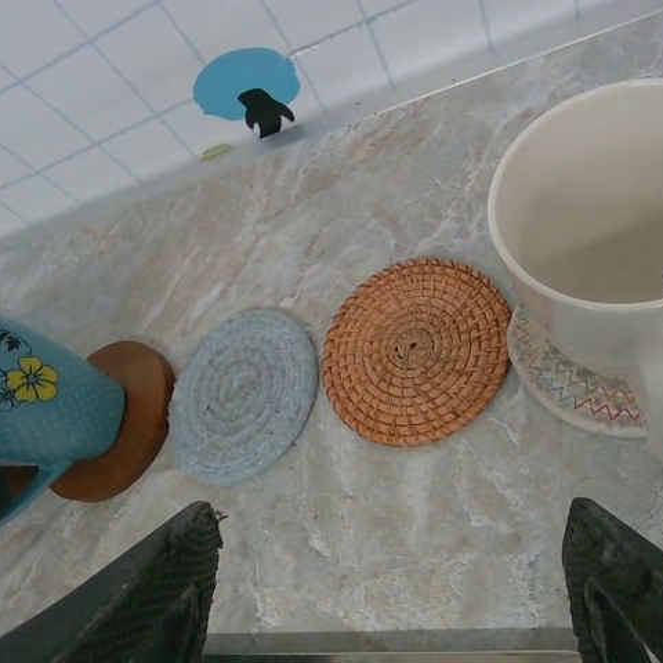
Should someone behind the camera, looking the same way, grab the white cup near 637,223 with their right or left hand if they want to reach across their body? Left.
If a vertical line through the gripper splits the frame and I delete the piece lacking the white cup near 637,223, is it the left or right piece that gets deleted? Left.
